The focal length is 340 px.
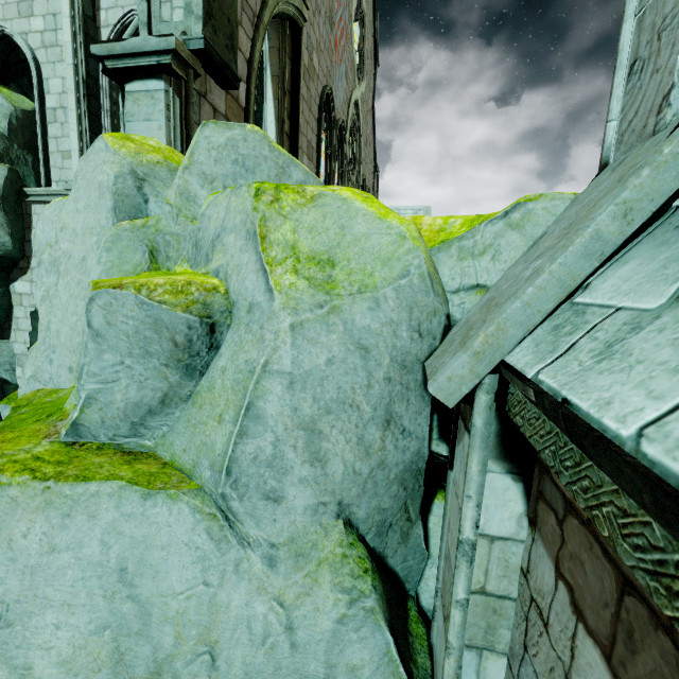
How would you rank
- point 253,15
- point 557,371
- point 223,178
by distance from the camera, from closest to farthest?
point 557,371 < point 223,178 < point 253,15

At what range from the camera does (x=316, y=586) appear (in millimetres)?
2150

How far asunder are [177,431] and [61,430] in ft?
2.68

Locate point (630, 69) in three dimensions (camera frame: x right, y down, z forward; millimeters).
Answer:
(1761, -1633, 2053)

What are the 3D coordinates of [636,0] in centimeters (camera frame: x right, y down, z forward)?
(179, -205, 205)

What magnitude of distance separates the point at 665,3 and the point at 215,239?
3.23 meters

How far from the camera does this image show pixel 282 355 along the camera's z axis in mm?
2129

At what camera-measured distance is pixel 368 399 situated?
2.28 m

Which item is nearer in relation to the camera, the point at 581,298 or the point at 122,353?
the point at 581,298

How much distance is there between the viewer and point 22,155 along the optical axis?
426 inches

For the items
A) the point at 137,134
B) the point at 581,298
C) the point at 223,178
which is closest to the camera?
the point at 581,298

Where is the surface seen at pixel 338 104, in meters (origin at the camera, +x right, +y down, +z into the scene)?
(-0.02, -8.96, 12.95)

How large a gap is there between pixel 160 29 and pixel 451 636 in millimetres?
7024

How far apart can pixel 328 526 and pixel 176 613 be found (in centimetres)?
103

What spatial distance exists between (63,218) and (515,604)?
227 inches

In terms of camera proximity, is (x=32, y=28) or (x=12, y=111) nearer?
(x=32, y=28)

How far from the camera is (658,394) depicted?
837 mm

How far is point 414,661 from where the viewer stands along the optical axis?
106 inches

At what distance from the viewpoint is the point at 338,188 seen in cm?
279

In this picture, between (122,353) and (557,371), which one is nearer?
(557,371)

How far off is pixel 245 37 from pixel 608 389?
7.51m

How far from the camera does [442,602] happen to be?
2650 mm

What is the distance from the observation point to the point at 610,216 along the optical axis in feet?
5.29
